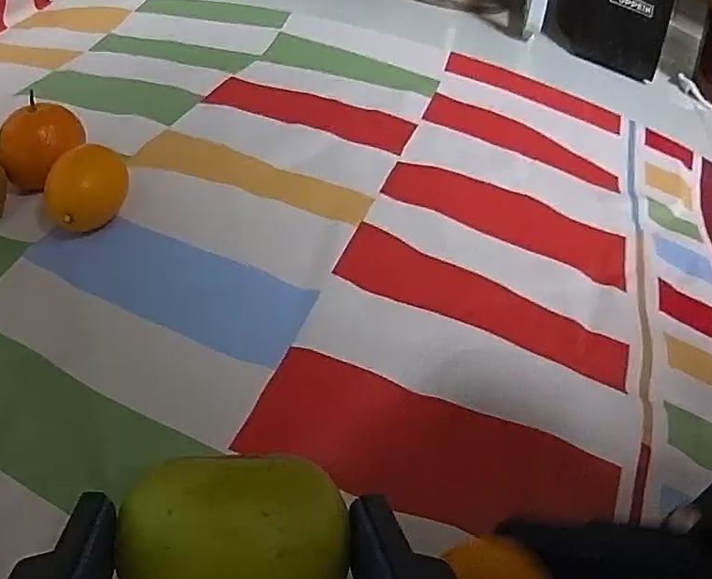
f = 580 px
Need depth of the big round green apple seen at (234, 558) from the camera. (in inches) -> 3.6 in
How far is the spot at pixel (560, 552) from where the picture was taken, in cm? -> 11.5 cm
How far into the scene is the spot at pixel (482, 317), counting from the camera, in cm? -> 20.7 cm
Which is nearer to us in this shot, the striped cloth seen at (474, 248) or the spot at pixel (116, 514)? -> The spot at pixel (116, 514)
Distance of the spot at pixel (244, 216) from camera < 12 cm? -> No
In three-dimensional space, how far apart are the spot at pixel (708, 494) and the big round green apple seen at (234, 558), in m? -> 0.113 m
